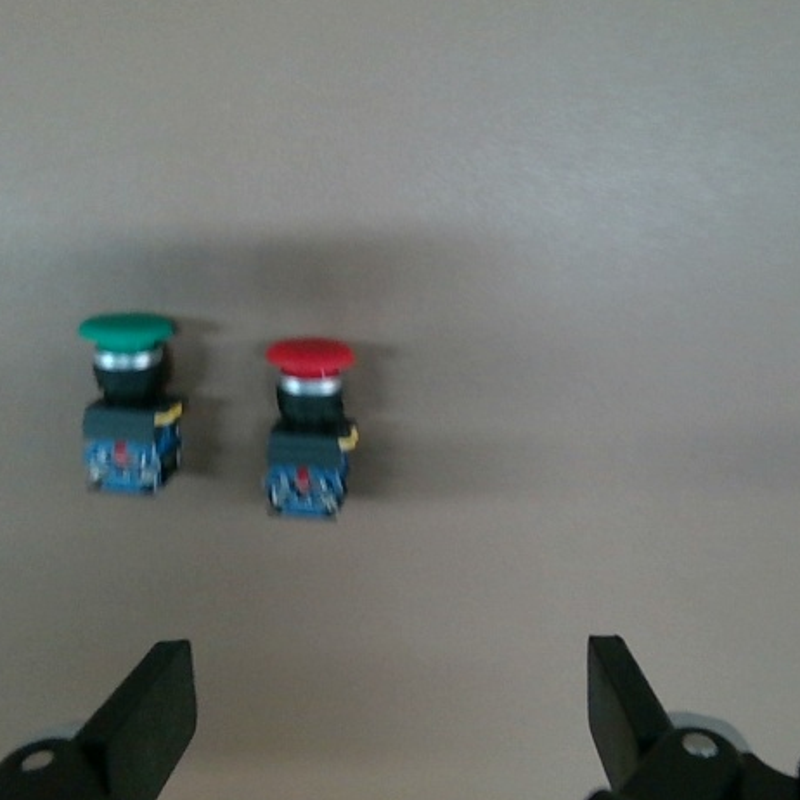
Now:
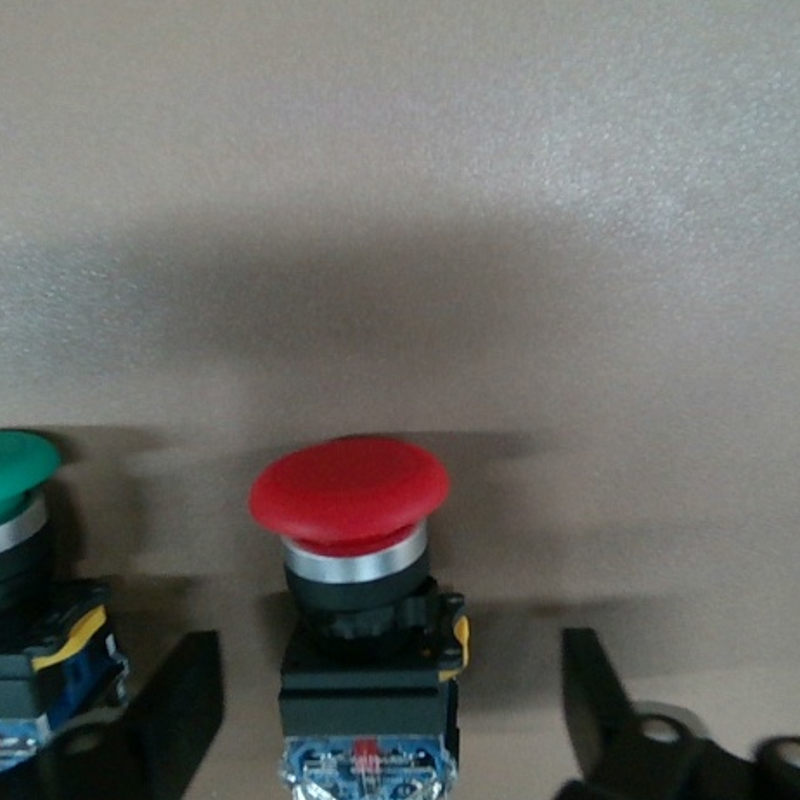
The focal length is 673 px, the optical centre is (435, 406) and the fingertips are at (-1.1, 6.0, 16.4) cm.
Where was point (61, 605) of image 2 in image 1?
[162, 401]
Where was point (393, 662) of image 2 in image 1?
[319, 433]
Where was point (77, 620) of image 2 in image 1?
[172, 405]
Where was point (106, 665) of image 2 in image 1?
[175, 439]
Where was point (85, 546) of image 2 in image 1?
[171, 379]
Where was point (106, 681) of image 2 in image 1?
[174, 446]
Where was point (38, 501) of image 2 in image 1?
[160, 349]
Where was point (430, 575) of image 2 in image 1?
[340, 404]
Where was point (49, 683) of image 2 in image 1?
[157, 433]
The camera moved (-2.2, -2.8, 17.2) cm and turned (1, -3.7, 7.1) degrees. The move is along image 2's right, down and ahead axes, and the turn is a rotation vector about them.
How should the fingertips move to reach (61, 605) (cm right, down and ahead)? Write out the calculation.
Match in image 1: (162, 401)
Lens distortion: small
With the camera's turn undone = (162, 401) rotated by (-1, 3.7, -7.1) degrees = (213, 443)
Shift in y = 443 − 605 = -162 px
Pixels from centre = 443 − 406 = 37 px
Depth = (focal length × move down − pixels from centre × move ahead) / shift = (673 × (-2.8) − 37 × 17.2) / (-162) = (-1884.4 − 636.4) / (-162) = -2520.8 / (-162) = 15.6 cm
Right of the camera ≈ -8.8 cm
Down from the camera ≈ 4.7 cm
From the fingertips = (right, down, depth) − fingertips = (-8.8, 4.7, 15.6) − (-1.1, 6.0, 16.4) = (-7.7, -1.3, -0.8) cm
Would closing now pinch that exact spot? no
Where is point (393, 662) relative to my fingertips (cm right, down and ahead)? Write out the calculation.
Match in image 1: (319, 433)
Lens distortion: small
With the camera's turn undone = (319, 433) rotated by (-1, 3.7, -7.1) degrees = (368, 456)
Shift in y = 456 − 662 = -206 px
Pixels from centre = 456 − 406 = 50 px
Depth = (focal length × move down − pixels from centre × move ahead) / shift = (673 × (-2.8) − 50 × 17.2) / (-206) = (-1884.4 − 860) / (-206) = -2744.4 / (-206) = 13.3 cm
Right of the camera = (x − centre x) × depth / focal length = (393 − 435) × 13.3 / 673 = -0.8 cm
Down from the camera = (y − centre y) × depth / focal length = (662 − 406) × 13.3 / 673 = 5.1 cm
From the fingertips = (right, down, depth) − fingertips = (-0.8, 5.1, 13.3) − (-1.1, 6.0, 16.4) = (0.3, -0.9, -3.1) cm
Would closing now pinch that exact spot? maybe
